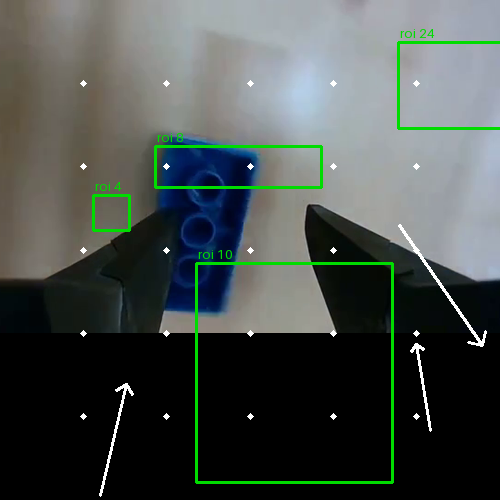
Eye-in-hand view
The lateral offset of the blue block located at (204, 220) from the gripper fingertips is 1.3 centimeters left.
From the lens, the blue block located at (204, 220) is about 10.7 centimeters away.
